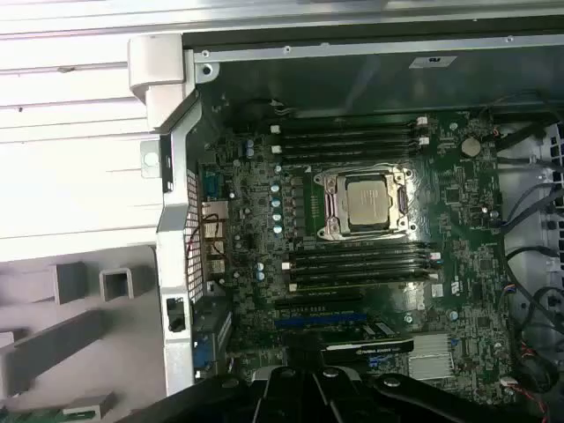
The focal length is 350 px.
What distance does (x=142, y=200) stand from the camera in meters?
0.37

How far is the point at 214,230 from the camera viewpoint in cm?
32.8

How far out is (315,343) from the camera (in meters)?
0.15

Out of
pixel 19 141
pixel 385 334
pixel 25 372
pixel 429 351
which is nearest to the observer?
pixel 25 372

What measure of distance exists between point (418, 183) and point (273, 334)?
0.700 ft

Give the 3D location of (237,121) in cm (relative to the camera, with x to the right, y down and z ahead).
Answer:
(-4.3, -9.5, 34.6)

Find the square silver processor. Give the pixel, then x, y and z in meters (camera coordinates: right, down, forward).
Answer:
(368, 200), at (0.089, -0.016, 0.352)

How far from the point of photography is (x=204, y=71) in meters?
0.21

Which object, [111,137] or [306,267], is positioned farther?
[111,137]

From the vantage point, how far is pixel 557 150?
0.37 m

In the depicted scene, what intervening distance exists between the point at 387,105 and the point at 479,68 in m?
0.10

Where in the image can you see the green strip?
(40, 414)

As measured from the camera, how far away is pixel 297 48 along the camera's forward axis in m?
0.21

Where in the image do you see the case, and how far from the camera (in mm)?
(181,220), 210 mm

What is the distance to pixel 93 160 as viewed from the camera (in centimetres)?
37.4

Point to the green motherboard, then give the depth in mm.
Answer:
(256, 220), 356 mm

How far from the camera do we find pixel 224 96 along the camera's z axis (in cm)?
28.4

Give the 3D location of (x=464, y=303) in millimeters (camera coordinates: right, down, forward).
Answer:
(191, 90, 358)

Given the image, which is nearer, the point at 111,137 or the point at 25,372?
the point at 25,372

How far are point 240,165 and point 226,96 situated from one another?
8.4cm

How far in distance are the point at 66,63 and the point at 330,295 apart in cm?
37.9
